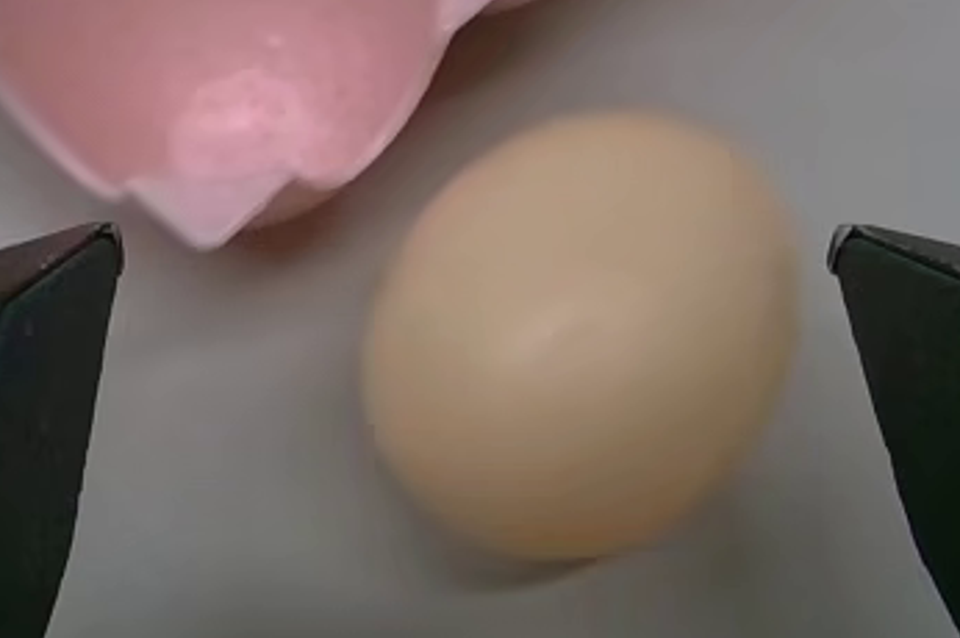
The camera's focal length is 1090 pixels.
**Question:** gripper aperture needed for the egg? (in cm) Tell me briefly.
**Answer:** Close to 4.6 cm.

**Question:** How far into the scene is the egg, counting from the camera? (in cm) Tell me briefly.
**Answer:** 9.1 cm from the camera.

